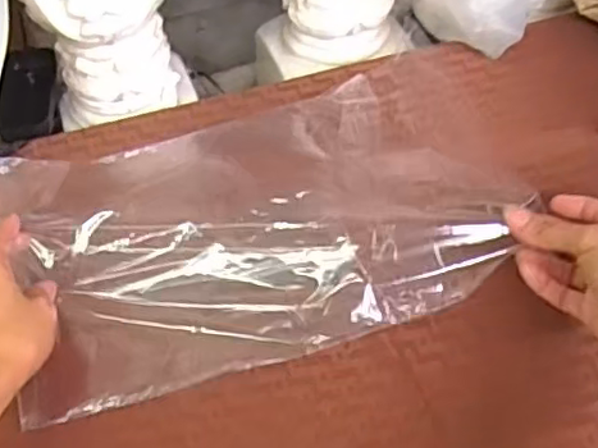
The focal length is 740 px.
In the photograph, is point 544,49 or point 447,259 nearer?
point 447,259

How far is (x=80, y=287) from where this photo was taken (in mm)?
540

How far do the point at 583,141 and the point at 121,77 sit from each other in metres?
0.38

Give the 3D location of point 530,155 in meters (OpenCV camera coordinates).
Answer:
(0.179, -0.053, 0.597)

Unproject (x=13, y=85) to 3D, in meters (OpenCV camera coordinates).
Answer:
(-0.263, -0.128, 0.667)

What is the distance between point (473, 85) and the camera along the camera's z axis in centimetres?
63.1

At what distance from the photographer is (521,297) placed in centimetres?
54.5

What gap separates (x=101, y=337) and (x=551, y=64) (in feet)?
1.42

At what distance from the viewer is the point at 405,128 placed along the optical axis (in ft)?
1.97

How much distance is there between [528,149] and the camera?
600 mm

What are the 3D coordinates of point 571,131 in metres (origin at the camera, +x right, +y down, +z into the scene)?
(0.214, -0.073, 0.609)

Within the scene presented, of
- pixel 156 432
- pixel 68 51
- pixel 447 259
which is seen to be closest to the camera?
pixel 156 432

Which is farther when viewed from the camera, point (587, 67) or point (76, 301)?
point (587, 67)

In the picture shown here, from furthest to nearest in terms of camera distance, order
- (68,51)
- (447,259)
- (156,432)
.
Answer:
(68,51) → (447,259) → (156,432)

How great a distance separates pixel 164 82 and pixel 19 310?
277 millimetres

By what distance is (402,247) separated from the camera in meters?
0.53

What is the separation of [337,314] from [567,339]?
16.0 centimetres

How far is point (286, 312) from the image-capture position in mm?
521

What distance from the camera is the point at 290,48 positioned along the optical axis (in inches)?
28.05

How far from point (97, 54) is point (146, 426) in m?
0.31

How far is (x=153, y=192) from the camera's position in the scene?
0.57 metres

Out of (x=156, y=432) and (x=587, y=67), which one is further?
(x=587, y=67)

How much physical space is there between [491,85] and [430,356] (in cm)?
24.5
